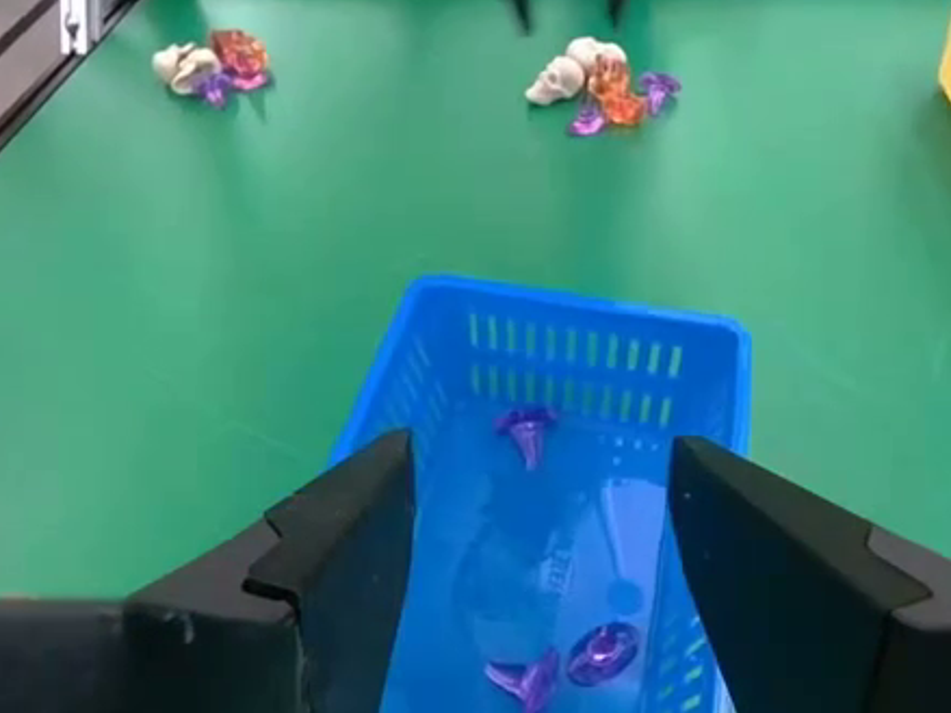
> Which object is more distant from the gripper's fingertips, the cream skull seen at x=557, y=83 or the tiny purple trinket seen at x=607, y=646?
The cream skull.
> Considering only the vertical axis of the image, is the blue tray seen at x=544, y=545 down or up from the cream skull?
Down.
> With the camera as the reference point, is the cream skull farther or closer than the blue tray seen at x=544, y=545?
Farther.
